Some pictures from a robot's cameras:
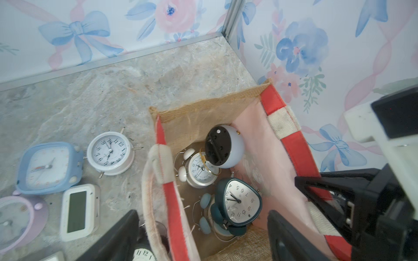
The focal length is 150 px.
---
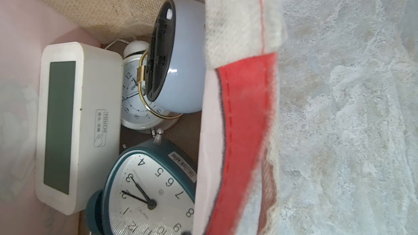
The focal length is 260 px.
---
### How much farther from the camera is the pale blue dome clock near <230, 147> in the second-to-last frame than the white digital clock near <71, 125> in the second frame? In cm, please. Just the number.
5.2

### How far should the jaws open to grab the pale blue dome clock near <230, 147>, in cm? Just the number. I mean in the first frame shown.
8.9

